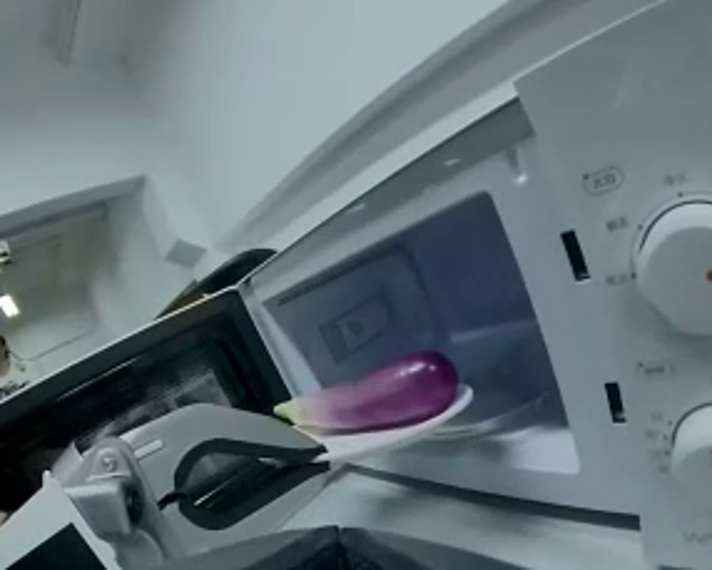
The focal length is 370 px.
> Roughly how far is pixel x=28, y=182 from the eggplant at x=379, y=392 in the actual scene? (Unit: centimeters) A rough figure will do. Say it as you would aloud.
two hundred sixty centimetres
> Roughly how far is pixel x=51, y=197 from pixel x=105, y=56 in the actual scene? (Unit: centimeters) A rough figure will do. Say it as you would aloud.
one hundred twenty-two centimetres
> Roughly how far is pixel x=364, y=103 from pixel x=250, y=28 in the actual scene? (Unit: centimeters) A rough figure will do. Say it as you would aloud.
seventy-five centimetres
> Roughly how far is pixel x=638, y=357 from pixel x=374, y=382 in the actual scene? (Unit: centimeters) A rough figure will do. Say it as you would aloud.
sixteen centimetres
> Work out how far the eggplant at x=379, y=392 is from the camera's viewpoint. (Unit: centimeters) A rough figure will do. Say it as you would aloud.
twenty-four centimetres
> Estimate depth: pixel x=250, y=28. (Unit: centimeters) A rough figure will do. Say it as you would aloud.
one hundred fifty-seven centimetres
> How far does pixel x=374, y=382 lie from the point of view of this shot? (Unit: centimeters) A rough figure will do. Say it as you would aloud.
twenty-five centimetres
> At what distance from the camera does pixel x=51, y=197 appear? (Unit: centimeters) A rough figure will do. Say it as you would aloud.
one hundred eighty-nine centimetres
